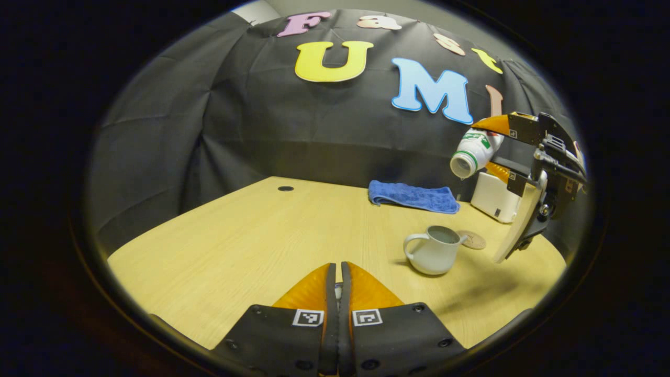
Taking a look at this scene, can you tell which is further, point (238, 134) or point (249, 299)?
point (238, 134)

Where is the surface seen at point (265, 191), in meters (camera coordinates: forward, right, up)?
(0.546, -0.245, -0.005)

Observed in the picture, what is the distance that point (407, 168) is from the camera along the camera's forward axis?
0.630 m

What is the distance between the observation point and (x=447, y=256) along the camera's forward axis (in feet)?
0.640

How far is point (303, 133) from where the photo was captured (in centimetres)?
64.0

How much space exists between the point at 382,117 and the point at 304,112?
31.6cm

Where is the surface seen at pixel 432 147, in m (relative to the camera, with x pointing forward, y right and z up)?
(0.585, 0.402, 0.201)

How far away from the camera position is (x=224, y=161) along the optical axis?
66.4 centimetres

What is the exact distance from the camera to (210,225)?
0.288 metres

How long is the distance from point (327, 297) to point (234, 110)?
2.760 ft

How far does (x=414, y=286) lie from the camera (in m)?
0.191

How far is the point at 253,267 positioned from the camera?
0.205m

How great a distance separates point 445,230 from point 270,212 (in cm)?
39.1

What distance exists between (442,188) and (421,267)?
0.527 metres

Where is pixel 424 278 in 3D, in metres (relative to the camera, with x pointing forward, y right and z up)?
(0.204, 0.144, -0.162)

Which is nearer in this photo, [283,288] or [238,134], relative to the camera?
[283,288]

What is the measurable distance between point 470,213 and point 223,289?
2.506 ft

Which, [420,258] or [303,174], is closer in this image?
[420,258]

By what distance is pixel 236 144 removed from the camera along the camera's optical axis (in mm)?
651

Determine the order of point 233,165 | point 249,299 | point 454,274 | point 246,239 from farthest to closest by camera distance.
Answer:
1. point 233,165
2. point 246,239
3. point 454,274
4. point 249,299

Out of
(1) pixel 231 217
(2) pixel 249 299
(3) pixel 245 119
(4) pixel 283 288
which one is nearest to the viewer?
(2) pixel 249 299

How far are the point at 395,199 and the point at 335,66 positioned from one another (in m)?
0.676

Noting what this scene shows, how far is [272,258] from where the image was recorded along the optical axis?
9.26 inches
